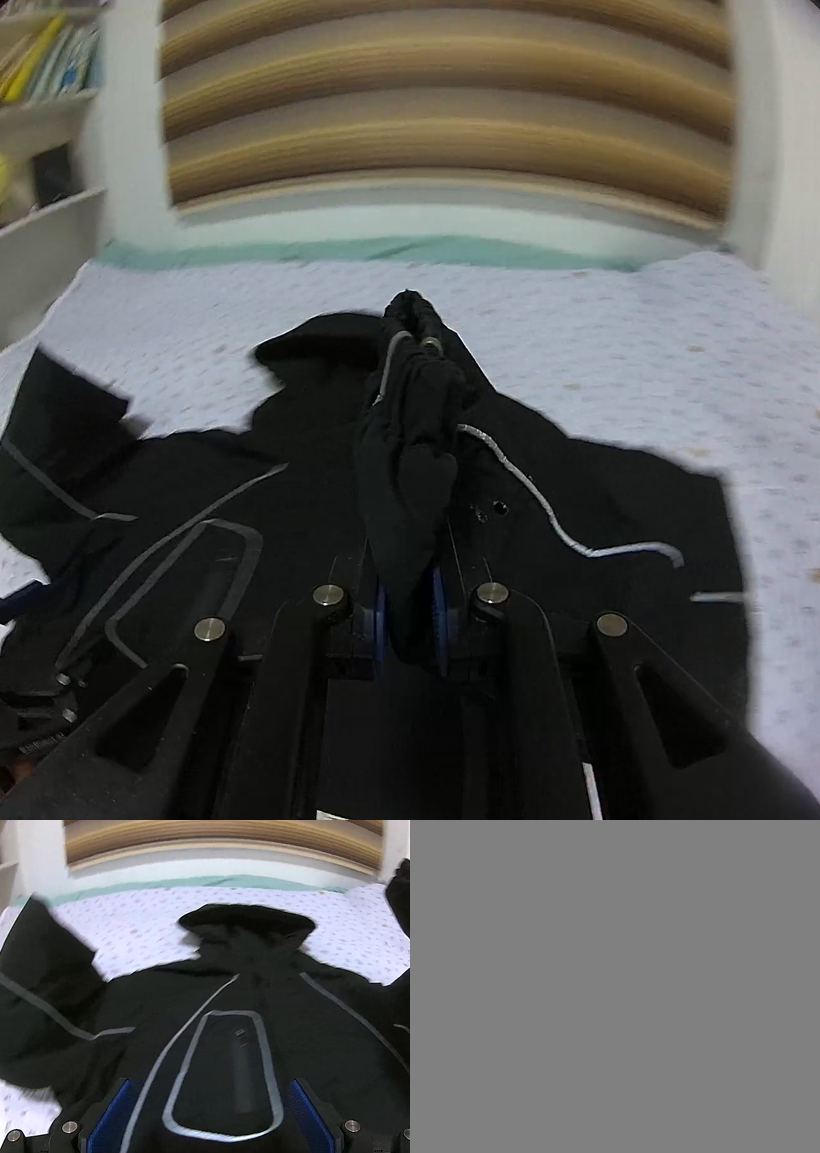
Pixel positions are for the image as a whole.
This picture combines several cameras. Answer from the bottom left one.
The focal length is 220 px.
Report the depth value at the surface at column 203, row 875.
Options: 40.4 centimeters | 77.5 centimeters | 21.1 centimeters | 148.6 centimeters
77.5 centimeters
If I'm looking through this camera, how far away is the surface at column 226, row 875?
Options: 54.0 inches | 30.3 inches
30.3 inches
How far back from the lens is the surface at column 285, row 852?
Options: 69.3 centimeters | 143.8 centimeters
69.3 centimeters
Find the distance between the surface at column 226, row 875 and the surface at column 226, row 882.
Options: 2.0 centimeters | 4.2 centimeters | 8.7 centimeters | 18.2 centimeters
4.2 centimeters
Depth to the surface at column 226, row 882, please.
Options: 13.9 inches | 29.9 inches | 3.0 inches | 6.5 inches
29.9 inches
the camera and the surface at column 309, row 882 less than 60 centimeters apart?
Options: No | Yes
No
